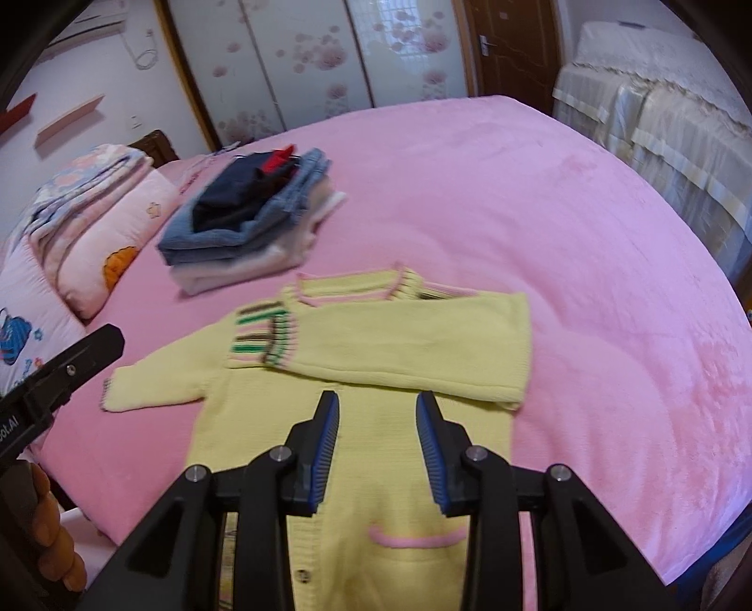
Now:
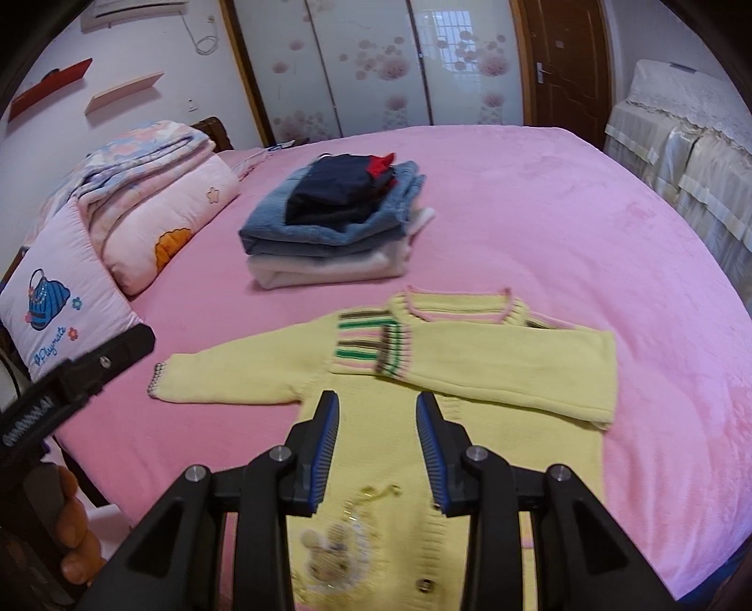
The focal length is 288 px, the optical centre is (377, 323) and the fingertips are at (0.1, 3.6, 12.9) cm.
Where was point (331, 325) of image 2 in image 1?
[231, 323]
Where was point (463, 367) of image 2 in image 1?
[345, 350]
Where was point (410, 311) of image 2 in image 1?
[299, 299]
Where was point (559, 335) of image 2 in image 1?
[456, 305]
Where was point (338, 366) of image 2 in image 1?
[233, 361]
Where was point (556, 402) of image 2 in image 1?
[447, 381]
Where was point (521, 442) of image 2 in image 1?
[403, 428]
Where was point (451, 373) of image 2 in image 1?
[333, 358]
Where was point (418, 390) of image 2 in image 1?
[302, 379]
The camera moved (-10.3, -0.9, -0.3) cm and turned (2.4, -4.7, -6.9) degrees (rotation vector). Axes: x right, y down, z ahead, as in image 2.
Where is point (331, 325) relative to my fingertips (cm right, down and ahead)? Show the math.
Match in image 1: (231, 323)
Lens distortion: too large to triangulate
Estimated depth ≈ 36.1 cm
Right of the camera = (x − centre x) × depth ÷ focal length = (331 − 377) × 36.1 ÷ 288 = -5.8 cm
Down from the camera = (y − centre y) × depth ÷ focal length = (325 − 323) × 36.1 ÷ 288 = 0.3 cm
Offset = (right, down, depth) − fingertips = (-5.8, 0.3, 36.1) − (0.1, 3.6, 12.9) = (-5.9, -3.3, 23.2) cm
Between the fingers? no
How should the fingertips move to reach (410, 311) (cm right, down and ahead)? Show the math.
Match in image 1: (299, 299)
Lens distortion: small
Without the rotation = (299, 299) rotated by (-2.4, 4.7, 6.9) degrees = (327, 304)
Parallax in x = 327 − 410 = -83 px
Pixels from centre = 327 − 377 = -50 px
Depth = (focal length × move right − pixels from centre × move ahead) ÷ parallax = (288 × (-10.3) − (-50) × (-0.3)) ÷ (-83) = (-2966.4 − 15) ÷ (-83) = -2981.4 ÷ (-83) = 35.9 cm
Right of the camera = (x − centre x) × depth ÷ focal length = (410 − 377) × 35.9 ÷ 288 = 4.1 cm
Down from the camera = (y − centre y) × depth ÷ focal length = (311 − 323) × 35.9 ÷ 288 = -1.5 cm
Offset = (right, down, depth) − fingertips = (4.1, -1.5, 35.9) − (0.1, 3.6, 12.9) = (4.0, -5.1, 23.0) cm
Between the fingers? no
